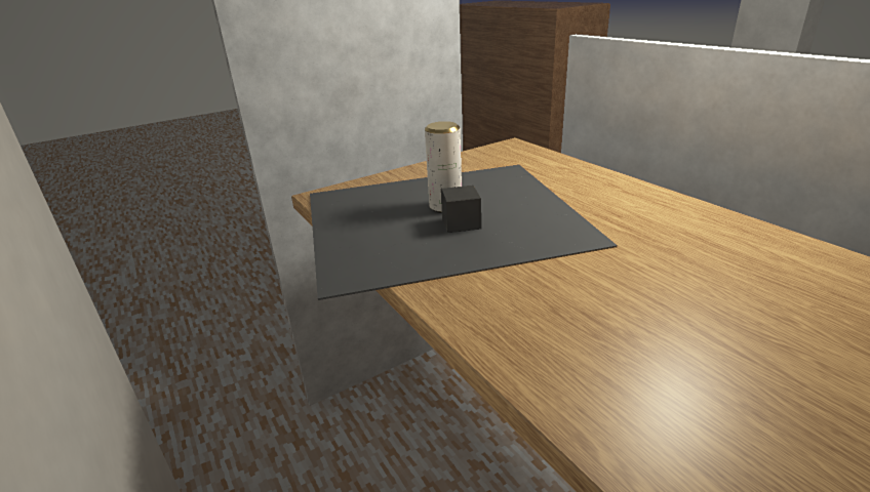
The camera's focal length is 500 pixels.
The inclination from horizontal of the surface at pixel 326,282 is 0 deg.
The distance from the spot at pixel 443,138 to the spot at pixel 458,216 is 4.6 inches.
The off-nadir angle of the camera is 61 deg.
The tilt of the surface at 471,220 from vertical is 0 deg.
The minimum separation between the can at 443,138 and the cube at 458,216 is 0.5 inches.
